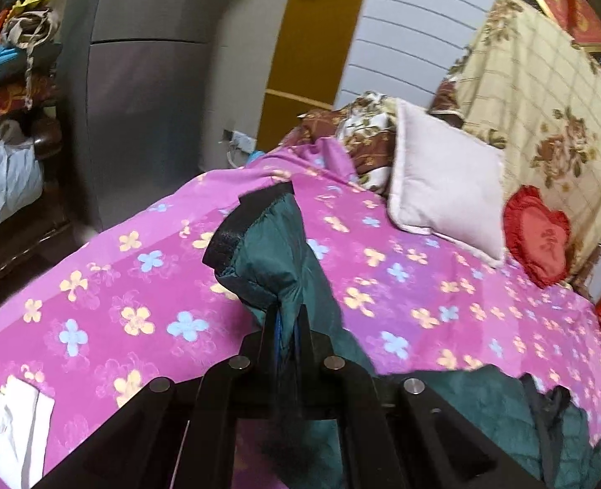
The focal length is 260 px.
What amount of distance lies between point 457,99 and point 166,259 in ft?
2.808

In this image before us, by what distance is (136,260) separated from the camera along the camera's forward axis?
0.283 metres

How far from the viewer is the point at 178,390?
0.063m

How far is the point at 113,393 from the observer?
0.156 meters

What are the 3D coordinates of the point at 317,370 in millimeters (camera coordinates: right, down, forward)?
(6, 40, 75)

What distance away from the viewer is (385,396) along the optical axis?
6.4 cm

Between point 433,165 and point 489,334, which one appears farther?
point 433,165

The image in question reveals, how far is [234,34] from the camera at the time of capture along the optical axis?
94.9 cm

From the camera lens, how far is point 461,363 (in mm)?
278

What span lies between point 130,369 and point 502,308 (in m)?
0.624

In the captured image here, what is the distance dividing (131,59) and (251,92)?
648 mm

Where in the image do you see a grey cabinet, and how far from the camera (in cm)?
(142, 90), 64.5 cm

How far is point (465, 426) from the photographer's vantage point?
0.044m

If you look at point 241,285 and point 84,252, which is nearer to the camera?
point 241,285

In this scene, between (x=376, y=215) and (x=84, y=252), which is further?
(x=376, y=215)

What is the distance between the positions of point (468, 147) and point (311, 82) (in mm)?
677

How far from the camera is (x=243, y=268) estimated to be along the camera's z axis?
0.113m

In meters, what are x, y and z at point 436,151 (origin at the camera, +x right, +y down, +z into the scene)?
(0.349, -0.236, 0.560)
